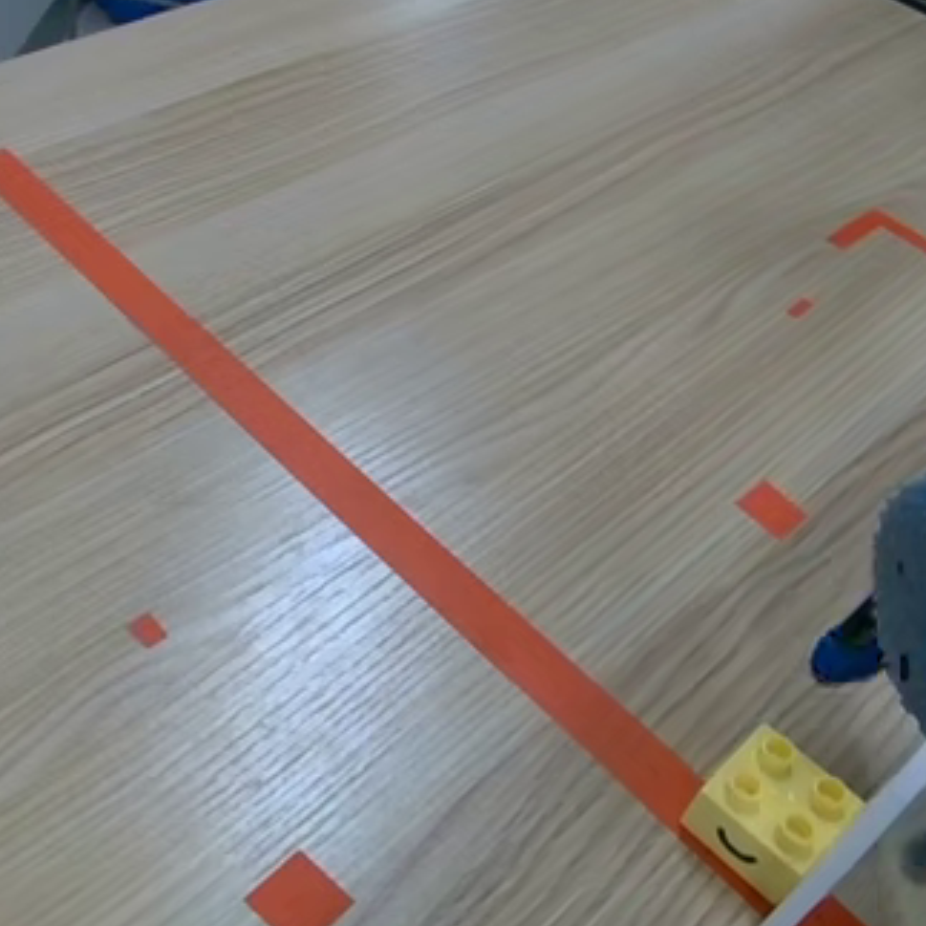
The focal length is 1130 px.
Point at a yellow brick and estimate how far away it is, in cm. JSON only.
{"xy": [769, 809], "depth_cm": 29.1}
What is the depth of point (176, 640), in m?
0.33
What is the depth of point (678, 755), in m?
0.32
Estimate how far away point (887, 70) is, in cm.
61.4
